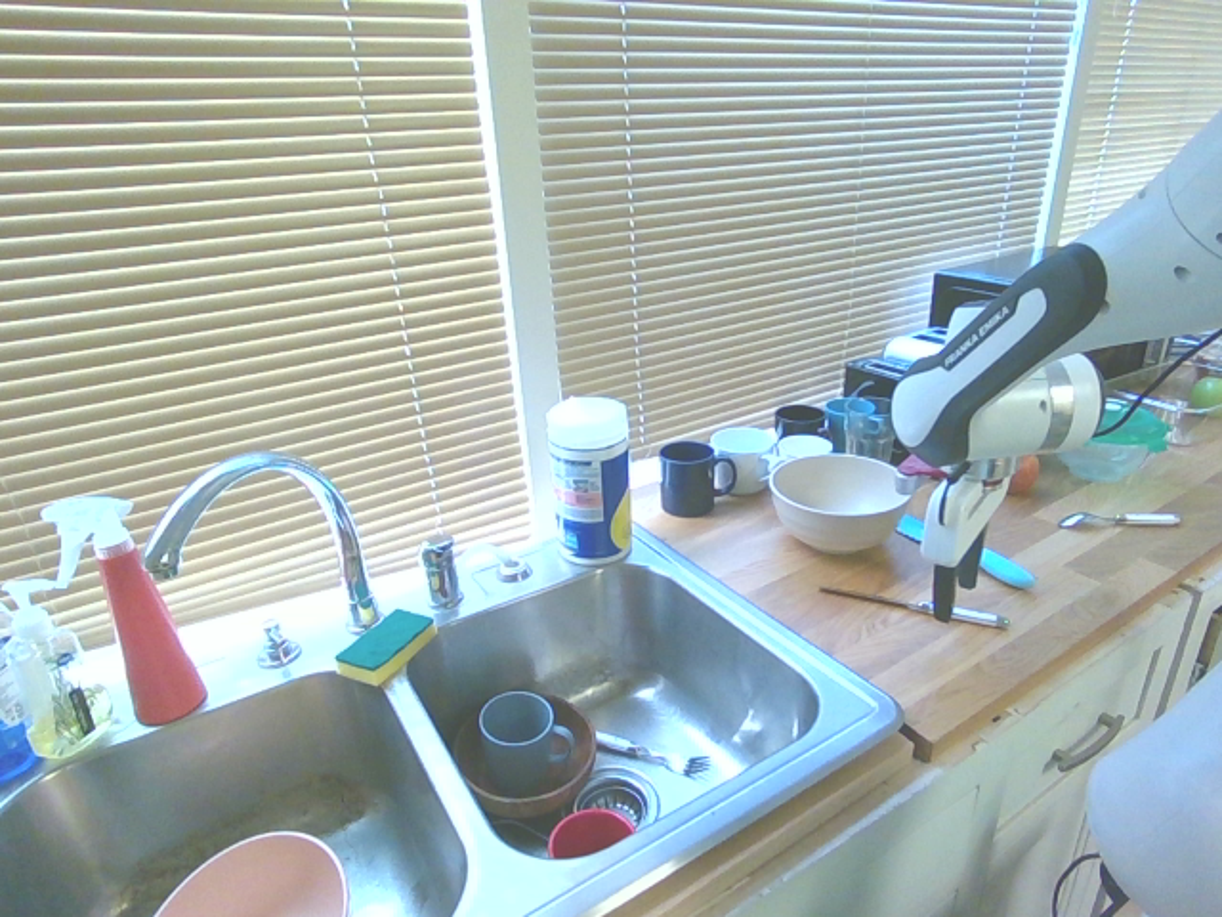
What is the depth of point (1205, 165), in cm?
42.6
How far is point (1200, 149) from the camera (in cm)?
43.2
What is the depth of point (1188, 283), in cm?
46.2
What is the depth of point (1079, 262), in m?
0.504
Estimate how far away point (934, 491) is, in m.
0.765
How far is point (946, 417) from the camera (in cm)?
63.5
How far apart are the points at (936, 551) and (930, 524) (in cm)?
2.8
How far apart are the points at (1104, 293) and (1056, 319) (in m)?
0.032
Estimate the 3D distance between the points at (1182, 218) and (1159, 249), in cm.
2.5
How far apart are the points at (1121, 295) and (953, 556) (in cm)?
33.6
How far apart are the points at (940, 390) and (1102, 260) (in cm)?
16.4
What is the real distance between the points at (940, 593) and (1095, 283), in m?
0.424
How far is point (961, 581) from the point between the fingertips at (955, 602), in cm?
4.1
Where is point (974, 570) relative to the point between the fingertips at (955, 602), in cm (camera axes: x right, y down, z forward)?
2.9, -3.6, 1.4
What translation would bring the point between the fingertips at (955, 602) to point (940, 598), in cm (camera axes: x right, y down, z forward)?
-3.8, -1.3, -4.7
